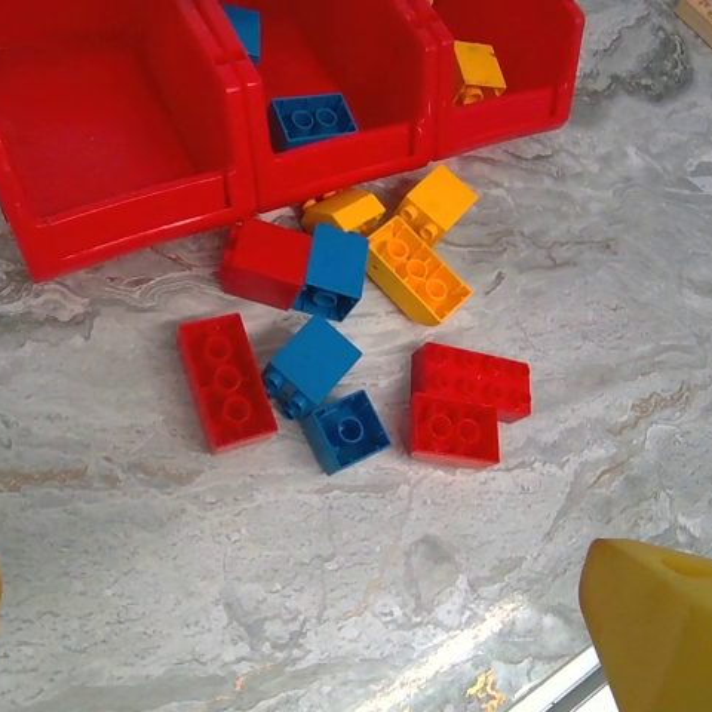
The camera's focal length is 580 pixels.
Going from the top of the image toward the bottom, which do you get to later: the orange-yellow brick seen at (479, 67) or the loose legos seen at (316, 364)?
The loose legos.

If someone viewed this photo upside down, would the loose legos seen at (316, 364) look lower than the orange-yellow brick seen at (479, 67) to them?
No.

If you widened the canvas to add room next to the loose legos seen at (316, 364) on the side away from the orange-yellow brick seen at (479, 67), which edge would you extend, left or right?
Left.

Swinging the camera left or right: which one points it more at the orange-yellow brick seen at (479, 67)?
Right.

